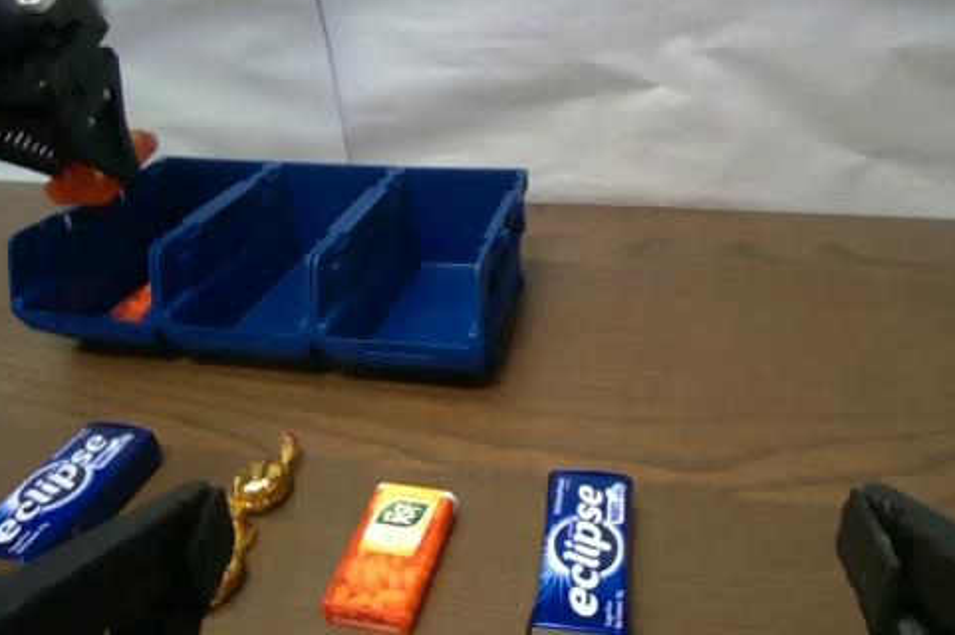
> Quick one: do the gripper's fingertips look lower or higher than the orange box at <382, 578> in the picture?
The gripper's fingertips are higher in the picture.
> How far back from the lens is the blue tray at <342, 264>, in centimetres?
Estimated at 39.3cm.
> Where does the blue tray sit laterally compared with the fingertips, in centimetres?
Approximately 12.7cm to the left.
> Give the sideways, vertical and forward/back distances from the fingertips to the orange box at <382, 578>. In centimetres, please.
The fingertips need to go 6.8cm to the left, 15.6cm down and 10.0cm forward.
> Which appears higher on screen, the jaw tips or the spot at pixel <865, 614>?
In the image, the jaw tips appear higher than the spot at pixel <865, 614>.
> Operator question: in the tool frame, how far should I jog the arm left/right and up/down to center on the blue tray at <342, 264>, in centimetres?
To line the gripper up with the blue tray at <342, 264> in its own frame, it should move 12.7cm to the left and 10.3cm down.
